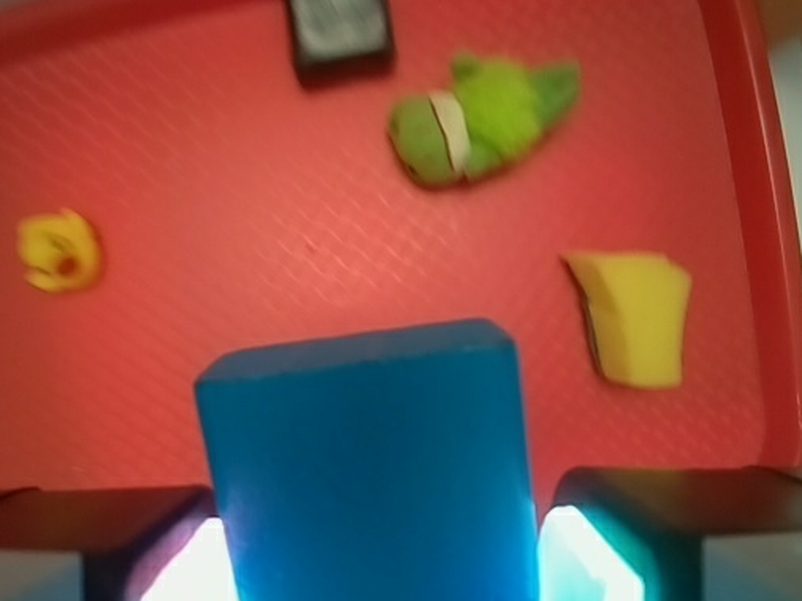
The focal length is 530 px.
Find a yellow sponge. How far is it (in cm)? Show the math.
Position in the image: (634, 292)
Edge pixels: (626, 252), (626, 384)
Apparent size = 384 − 252 = 132 px
True size ≈ 5.4 cm
Distance = focal length × true size / apparent size = 530 × 5.4 / 132 = 21.7 cm
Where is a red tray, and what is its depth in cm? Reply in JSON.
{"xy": [137, 102], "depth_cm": 22.3}
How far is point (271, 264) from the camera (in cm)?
23.3
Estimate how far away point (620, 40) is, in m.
0.227
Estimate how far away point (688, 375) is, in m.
0.239
